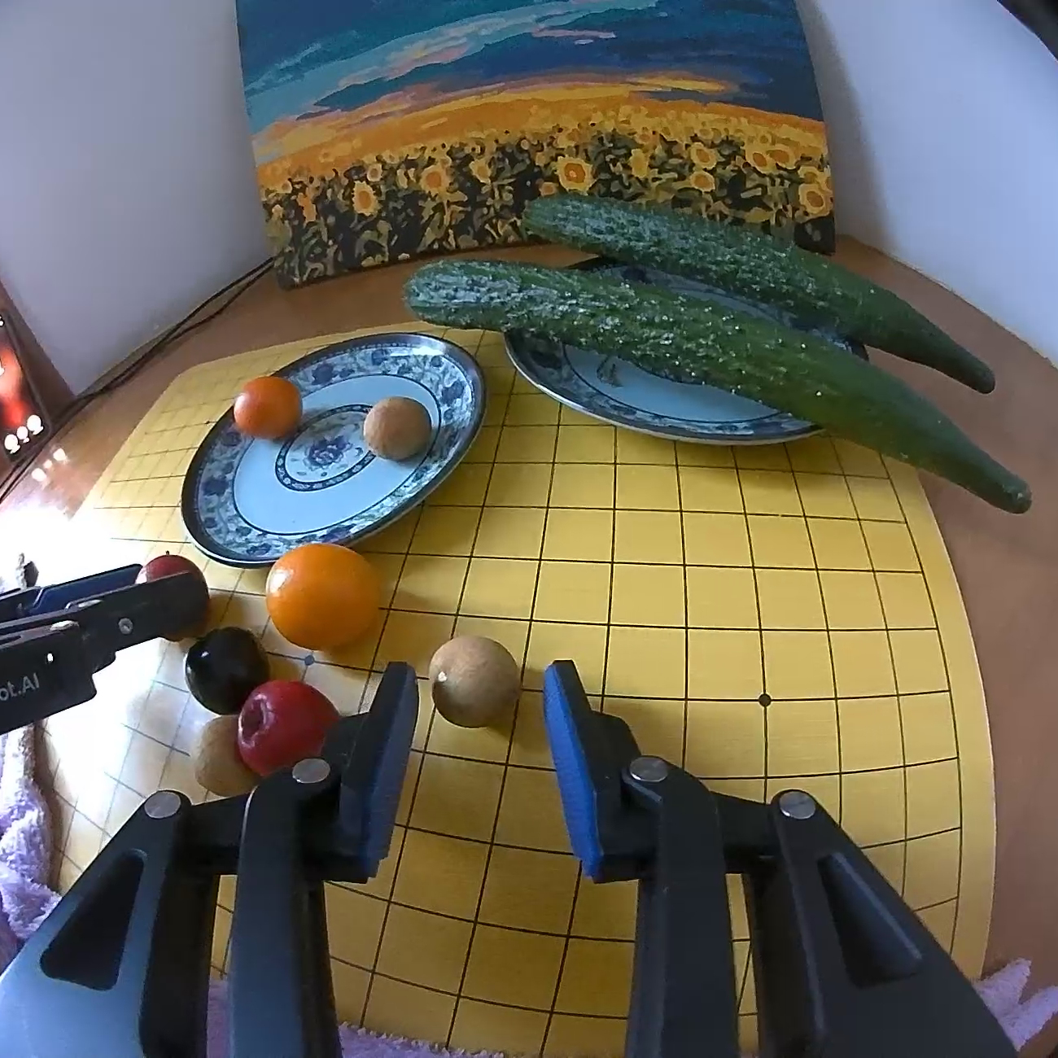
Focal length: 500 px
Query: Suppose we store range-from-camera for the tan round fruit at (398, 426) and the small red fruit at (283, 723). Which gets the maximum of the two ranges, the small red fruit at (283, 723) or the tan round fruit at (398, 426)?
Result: the tan round fruit
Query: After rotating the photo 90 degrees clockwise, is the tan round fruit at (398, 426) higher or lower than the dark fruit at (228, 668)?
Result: lower
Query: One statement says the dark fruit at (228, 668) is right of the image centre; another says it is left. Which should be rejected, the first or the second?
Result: the first
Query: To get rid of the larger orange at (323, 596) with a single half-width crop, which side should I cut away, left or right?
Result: left
